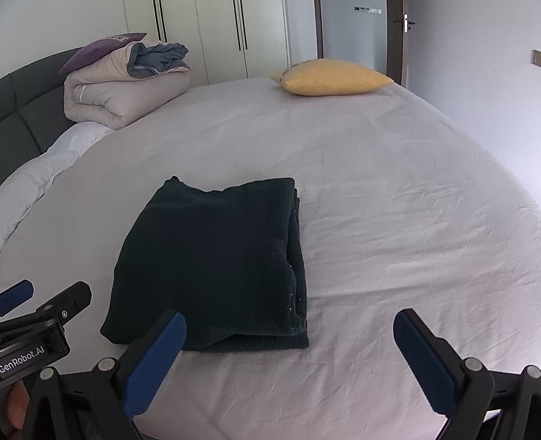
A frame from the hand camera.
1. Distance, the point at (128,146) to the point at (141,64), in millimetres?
652 millimetres
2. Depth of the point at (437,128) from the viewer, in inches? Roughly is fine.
25 inches
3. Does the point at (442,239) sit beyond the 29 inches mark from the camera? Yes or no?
No
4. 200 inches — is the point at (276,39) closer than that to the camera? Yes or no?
Yes
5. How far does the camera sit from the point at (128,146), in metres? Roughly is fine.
0.76 metres
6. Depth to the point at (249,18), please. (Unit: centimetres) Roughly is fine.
184 centimetres
